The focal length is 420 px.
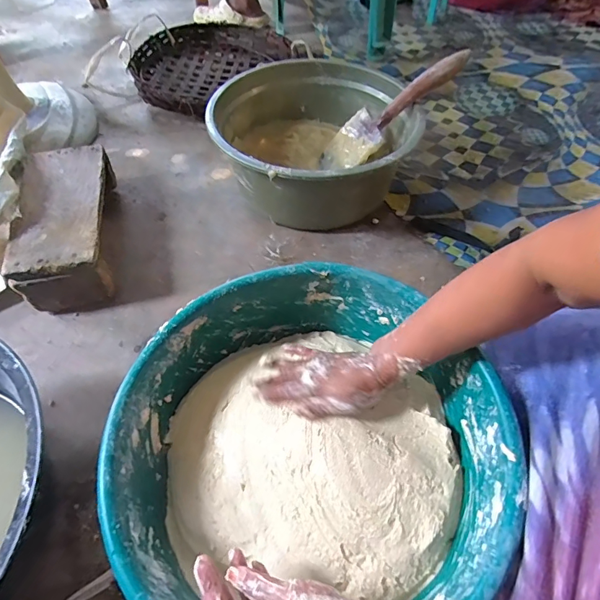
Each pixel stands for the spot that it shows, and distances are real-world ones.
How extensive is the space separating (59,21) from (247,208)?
1367 mm

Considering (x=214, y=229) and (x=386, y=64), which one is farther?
(x=386, y=64)

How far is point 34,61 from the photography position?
54.58 inches

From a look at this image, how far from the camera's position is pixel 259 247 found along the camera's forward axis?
0.844 meters

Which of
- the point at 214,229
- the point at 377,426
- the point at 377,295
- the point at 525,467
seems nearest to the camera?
the point at 525,467

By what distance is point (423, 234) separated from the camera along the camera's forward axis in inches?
34.28

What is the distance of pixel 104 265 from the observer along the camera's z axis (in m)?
0.737

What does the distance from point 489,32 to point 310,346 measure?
1396 millimetres

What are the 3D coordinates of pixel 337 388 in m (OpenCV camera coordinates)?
(0.045, 0.108, 0.506)

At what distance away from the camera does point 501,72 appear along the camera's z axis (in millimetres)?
1235

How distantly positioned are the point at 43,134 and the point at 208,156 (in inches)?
16.15

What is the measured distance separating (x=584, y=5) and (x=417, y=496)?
1.743 metres

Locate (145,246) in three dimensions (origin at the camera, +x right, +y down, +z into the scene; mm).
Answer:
(-317, -110, 856)

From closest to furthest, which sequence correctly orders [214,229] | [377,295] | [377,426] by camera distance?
[377,426] → [377,295] → [214,229]

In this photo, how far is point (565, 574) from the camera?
1.161 ft

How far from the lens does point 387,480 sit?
0.480 meters

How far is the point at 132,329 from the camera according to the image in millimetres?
732

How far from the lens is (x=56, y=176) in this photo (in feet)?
2.739

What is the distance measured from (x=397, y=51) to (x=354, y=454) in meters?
1.330

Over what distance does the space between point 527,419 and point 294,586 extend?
29.5 cm

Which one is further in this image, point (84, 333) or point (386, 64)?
point (386, 64)

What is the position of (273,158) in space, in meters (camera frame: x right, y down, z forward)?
(-0.060, -0.322, 0.956)

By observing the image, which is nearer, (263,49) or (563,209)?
(563,209)
